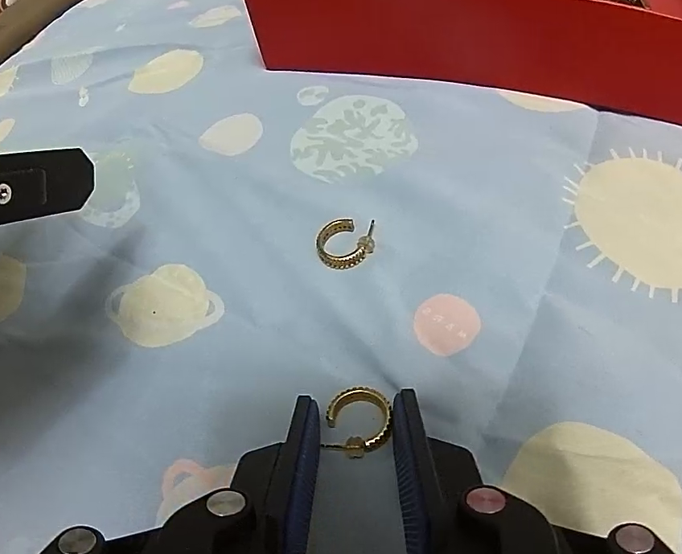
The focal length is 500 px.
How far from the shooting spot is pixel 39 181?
0.114 m

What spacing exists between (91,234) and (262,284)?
0.279ft

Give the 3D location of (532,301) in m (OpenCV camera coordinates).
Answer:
(0.056, 0.007, 0.138)

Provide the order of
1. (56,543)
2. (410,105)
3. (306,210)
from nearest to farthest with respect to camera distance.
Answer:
(56,543) < (306,210) < (410,105)

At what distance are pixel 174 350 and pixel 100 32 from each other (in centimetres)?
30.5

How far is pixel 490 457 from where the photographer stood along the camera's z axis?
0.376 ft

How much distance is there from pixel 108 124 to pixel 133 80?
0.134ft

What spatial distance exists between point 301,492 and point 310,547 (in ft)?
0.104

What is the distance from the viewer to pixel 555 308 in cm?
13.6

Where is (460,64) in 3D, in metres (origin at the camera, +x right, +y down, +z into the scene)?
(0.050, -0.090, 0.193)

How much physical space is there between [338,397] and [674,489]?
9.5 cm

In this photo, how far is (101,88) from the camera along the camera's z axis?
0.260 metres

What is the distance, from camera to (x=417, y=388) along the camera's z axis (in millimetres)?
129

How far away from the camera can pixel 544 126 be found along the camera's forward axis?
179 millimetres

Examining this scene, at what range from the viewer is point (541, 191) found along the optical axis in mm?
161

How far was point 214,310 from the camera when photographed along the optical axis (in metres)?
0.154

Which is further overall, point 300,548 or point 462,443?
point 462,443

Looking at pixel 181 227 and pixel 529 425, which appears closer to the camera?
pixel 529 425

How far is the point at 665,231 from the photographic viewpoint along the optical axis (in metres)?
0.144

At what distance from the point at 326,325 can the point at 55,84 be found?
0.914ft

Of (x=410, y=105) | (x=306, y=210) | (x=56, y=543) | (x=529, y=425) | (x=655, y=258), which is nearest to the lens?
(x=56, y=543)

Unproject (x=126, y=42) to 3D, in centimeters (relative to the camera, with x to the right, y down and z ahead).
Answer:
(-14.9, -16.2, 29.3)

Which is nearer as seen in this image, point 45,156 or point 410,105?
point 45,156
